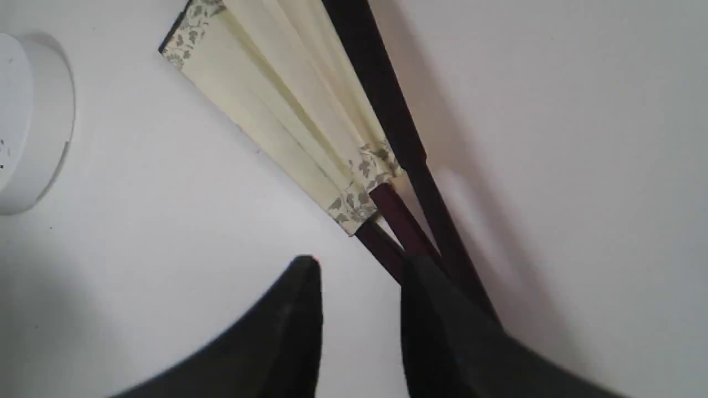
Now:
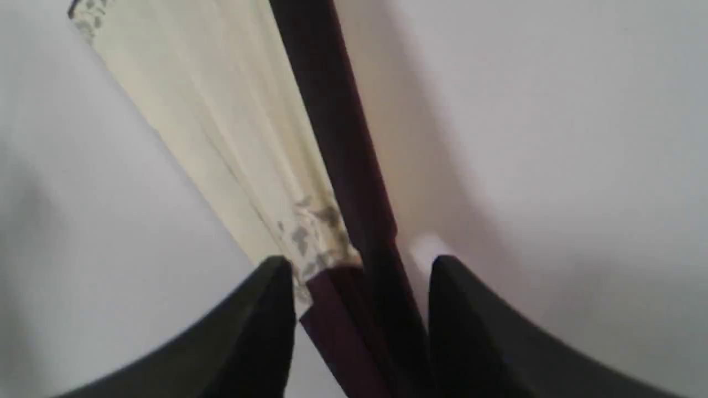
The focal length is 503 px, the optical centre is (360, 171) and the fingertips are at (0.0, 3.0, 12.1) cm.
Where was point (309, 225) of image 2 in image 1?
[369, 159]
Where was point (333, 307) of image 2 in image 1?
[390, 206]
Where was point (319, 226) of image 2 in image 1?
[376, 159]
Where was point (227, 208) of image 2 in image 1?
[298, 169]
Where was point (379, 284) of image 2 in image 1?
[421, 192]
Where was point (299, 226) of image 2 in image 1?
[363, 160]
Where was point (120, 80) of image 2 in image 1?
[208, 93]
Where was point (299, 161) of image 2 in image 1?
[361, 121]
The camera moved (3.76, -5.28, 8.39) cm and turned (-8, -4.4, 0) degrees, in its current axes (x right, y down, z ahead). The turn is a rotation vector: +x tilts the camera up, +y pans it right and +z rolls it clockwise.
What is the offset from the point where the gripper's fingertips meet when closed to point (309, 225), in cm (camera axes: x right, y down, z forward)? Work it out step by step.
In image 1: (369, 159)
Lens distortion: small
Corrected for the turn = (369, 159) rotated by (8, 4.4, 0) degrees = (408, 88)
Disparity in y = 88 - 225 = -137 px
Pixels from centre = 88 - 171 = -83 px
Depth = (focal length * move down - pixels from centre * move ahead) / disparity = (503 * (-5.28) - (-83) * 8.39) / (-137) = (-2655.84 - (-696.37)) / (-137) = -1959.47 / (-137) = 14.3 cm
Right of the camera = (x - centre x) * depth / focal length = (309 - 360) * 14.3 / 503 = -1.4 cm
Down from the camera = (y - centre y) * depth / focal length = (225 - 171) * 14.3 / 503 = 1.5 cm
Offset = (right, down, depth) - fingertips = (-1.4, 1.5, 14.3) - (0.0, 3.0, 12.1) = (-1.4, -1.5, 2.2) cm
If I closed now, would that point be between the fingertips? no
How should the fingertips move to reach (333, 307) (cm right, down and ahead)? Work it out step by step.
In image 1: (390, 206)
Lens distortion: small
Corrected for the turn = (390, 206) rotated by (8, 4.4, 0) degrees = (429, 136)
Disparity in y = 136 - 307 = -171 px
Pixels from centre = 136 - 171 = -35 px
Depth = (focal length * move down - pixels from centre * move ahead) / disparity = (503 * (-5.28) - (-35) * 8.39) / (-171) = (-2655.84 - (-293.65)) / (-171) = -2362.19 / (-171) = 13.8 cm
Right of the camera = (x - centre x) * depth / focal length = (333 - 360) * 13.8 / 503 = -0.7 cm
Down from the camera = (y - centre y) * depth / focal length = (307 - 171) * 13.8 / 503 = 3.7 cm
Offset = (right, down, depth) - fingertips = (-0.7, 3.7, 13.8) - (0.0, 3.0, 12.1) = (-0.7, 0.7, 1.7) cm
If I closed now, would that point be between the fingertips? maybe
